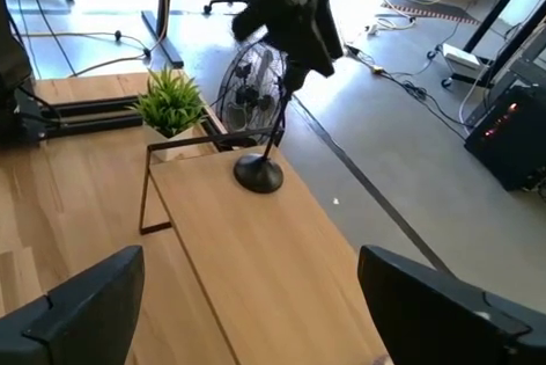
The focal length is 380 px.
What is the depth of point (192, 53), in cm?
265.9
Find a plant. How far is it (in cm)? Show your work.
Position in the image: (168, 108)
Endpoints: (147, 91), (200, 118)
Apparent size = √((200 − 147)² + (118 − 91)²) = 59 px
Physical size ≈ 9.8 cm
Distance = focal length × physical size / apparent size = 380 × 9.8 / 59 = 63.1 cm
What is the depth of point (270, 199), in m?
0.489
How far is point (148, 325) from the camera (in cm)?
49.5
